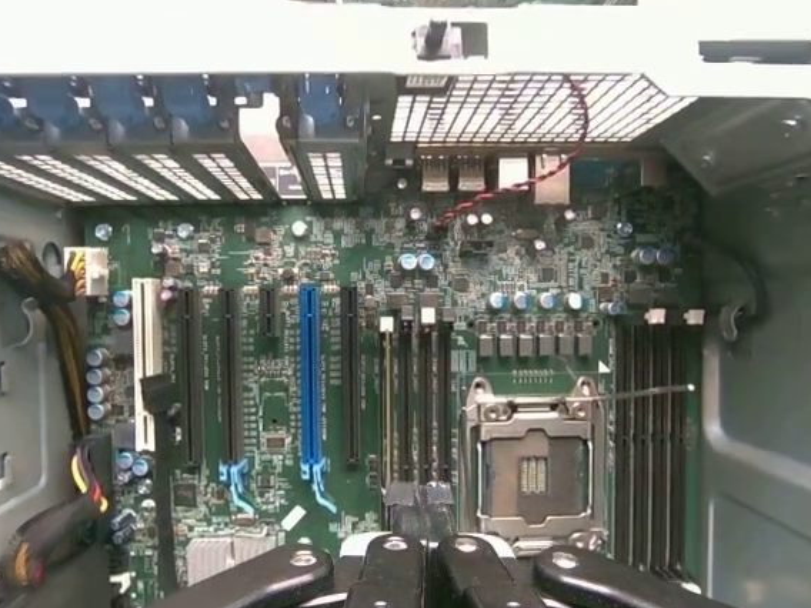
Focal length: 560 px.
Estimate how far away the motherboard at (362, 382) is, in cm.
28.9
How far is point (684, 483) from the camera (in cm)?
29.8
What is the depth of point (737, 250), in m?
0.272
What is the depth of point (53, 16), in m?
0.138
